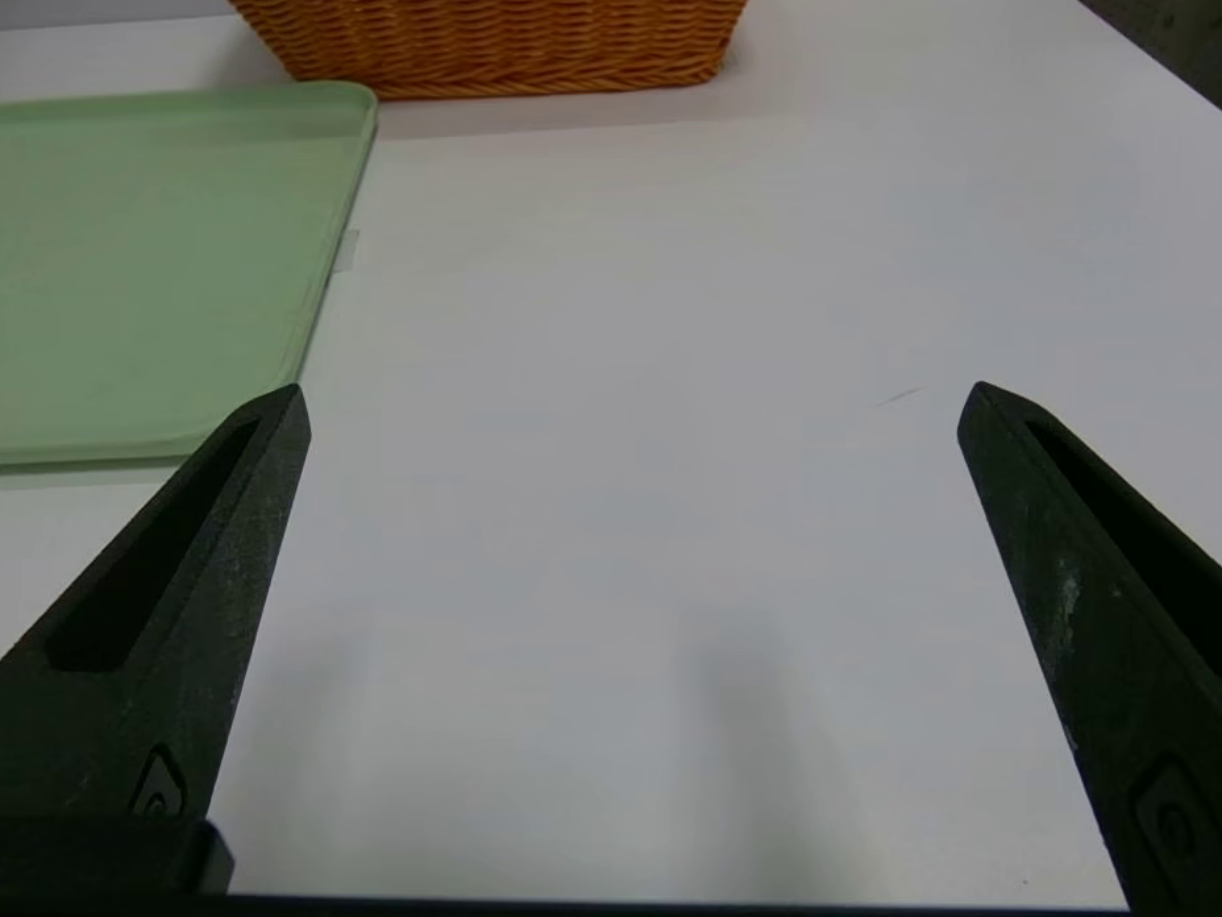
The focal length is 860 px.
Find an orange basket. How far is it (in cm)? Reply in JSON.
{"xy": [424, 32], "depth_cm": 41.6}
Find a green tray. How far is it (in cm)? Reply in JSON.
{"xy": [15, 279], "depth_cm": 34.6}
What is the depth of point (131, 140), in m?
0.432
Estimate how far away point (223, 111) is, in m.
0.445
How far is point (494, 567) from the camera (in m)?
0.233
